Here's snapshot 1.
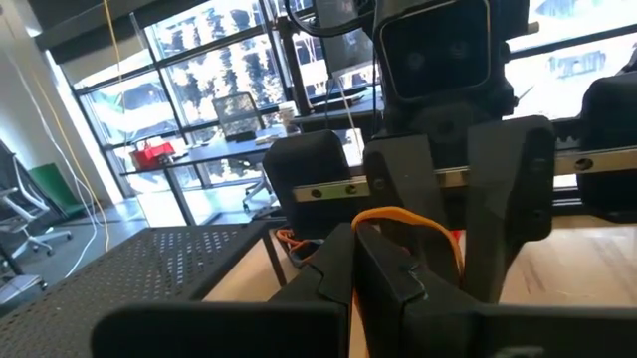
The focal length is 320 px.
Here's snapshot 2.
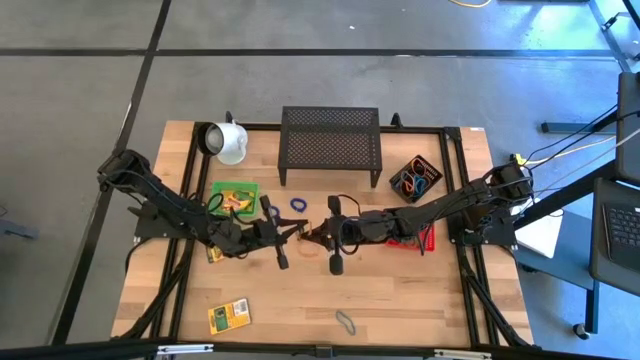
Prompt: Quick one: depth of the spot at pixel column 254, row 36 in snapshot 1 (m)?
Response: That's 3.28 m.

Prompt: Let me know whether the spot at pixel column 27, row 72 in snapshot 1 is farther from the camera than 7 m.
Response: no

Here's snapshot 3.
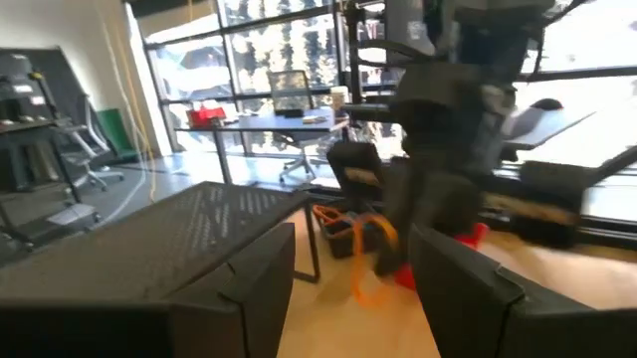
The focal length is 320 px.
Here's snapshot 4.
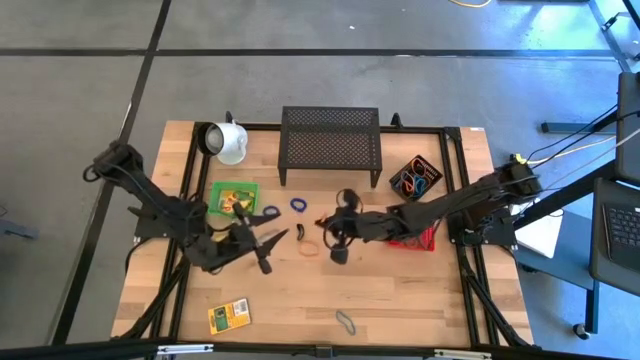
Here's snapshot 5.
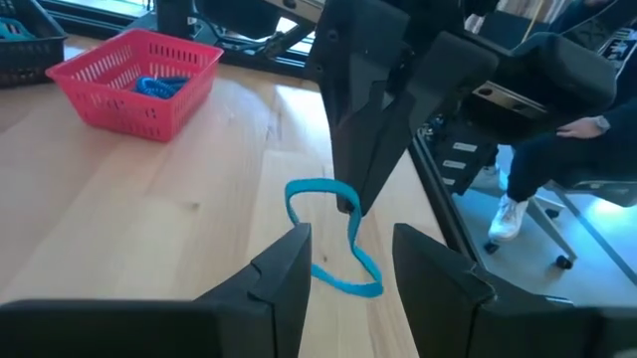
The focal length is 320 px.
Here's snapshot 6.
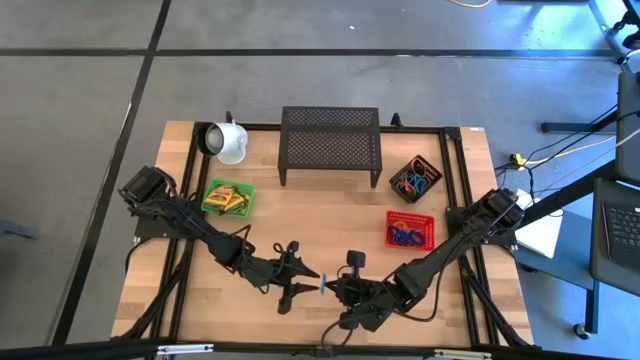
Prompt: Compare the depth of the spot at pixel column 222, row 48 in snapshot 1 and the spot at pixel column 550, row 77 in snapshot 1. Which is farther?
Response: I'd go with the spot at pixel column 222, row 48 in snapshot 1.

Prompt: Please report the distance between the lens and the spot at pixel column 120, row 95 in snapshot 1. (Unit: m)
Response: Somewhere near 3.85 m.

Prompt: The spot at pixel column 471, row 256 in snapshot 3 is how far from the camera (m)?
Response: Its depth is about 0.08 m.

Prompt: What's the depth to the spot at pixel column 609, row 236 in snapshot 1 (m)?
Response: Its depth is about 0.45 m.

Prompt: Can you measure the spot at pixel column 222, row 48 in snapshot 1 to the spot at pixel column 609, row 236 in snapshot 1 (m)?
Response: I get 3.61 m.

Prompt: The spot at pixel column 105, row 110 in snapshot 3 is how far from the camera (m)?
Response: Its depth is about 4.04 m.

